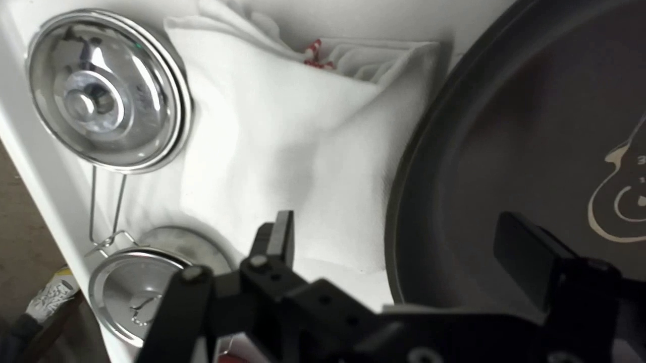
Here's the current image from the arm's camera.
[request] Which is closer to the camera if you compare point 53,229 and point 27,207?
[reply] Point 53,229.
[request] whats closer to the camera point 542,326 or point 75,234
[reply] Point 542,326.
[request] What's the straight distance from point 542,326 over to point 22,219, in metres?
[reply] About 1.875 m.
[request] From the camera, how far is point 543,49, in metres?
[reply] About 0.199 m.
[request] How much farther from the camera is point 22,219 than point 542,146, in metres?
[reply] About 1.253 m.
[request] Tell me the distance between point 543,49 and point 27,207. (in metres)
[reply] About 1.793 m.
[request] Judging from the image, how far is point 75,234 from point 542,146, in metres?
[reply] About 0.341 m.
